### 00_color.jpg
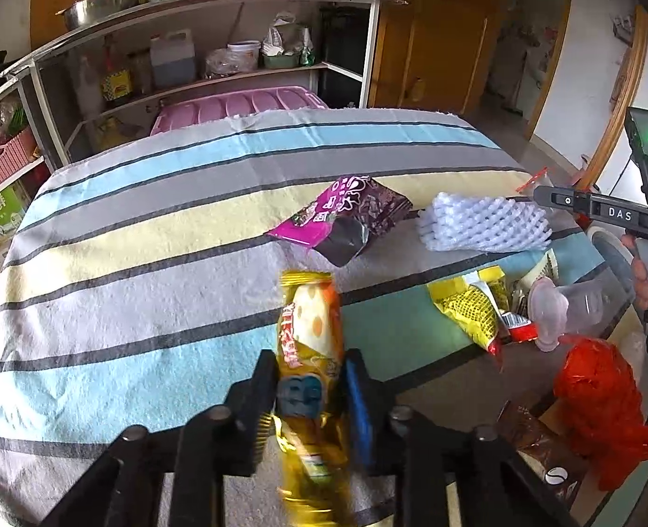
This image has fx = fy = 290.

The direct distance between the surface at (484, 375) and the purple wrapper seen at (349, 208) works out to 11 centimeters.
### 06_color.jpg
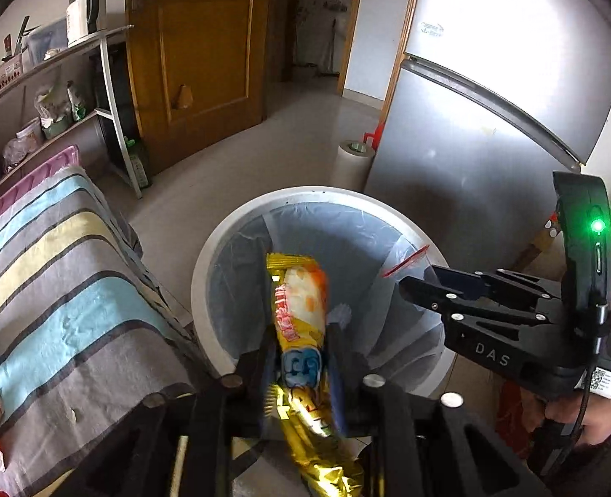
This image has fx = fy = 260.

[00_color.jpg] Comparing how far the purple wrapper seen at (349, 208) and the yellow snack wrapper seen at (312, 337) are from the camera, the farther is the purple wrapper.
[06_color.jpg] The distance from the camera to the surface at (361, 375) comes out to 8 centimeters.
